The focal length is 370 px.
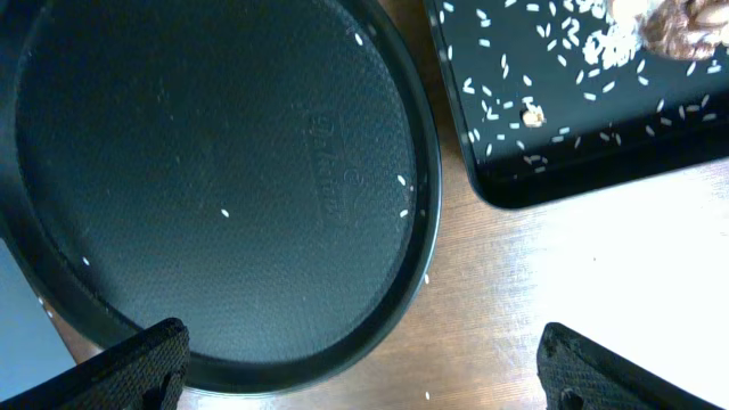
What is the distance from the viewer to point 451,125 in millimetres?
247

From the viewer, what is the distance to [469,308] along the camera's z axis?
0.282 m

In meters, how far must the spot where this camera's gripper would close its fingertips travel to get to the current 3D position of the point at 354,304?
0.201

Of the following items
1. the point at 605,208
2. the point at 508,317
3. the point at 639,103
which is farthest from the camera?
the point at 508,317

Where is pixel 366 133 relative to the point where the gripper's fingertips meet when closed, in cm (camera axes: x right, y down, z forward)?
(0.4, -8.3, 16.0)

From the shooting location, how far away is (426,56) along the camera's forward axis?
23.8 cm

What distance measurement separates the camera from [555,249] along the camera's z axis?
0.851 feet

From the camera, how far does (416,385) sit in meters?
0.309

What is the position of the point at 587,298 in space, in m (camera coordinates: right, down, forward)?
(0.163, 0.069, 0.265)

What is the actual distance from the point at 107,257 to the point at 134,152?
0.340ft

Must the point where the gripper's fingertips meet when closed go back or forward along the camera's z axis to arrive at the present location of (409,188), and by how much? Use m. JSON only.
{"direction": "forward", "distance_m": 0.164}

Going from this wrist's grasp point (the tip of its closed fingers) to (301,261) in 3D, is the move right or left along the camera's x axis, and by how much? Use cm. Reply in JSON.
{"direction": "left", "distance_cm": 4.7}

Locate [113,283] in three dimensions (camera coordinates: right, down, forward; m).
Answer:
(-0.221, 0.070, 0.327)

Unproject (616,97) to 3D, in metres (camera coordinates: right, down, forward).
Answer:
(0.156, -0.065, 0.224)

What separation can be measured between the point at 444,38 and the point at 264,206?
172 millimetres

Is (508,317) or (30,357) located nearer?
(508,317)

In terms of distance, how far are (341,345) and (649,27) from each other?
0.968 ft

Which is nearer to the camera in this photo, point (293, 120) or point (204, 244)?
point (293, 120)

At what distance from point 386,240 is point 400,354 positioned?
0.337 ft

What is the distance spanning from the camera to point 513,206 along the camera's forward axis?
214 mm

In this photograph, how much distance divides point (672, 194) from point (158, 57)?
0.363m

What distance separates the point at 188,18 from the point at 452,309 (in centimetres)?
28.4

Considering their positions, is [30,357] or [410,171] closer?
[410,171]

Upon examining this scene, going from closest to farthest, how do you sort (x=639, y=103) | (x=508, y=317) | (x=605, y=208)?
(x=639, y=103) < (x=605, y=208) < (x=508, y=317)

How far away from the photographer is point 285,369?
0.314 meters

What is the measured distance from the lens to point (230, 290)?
308mm

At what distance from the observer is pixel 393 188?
0.857ft
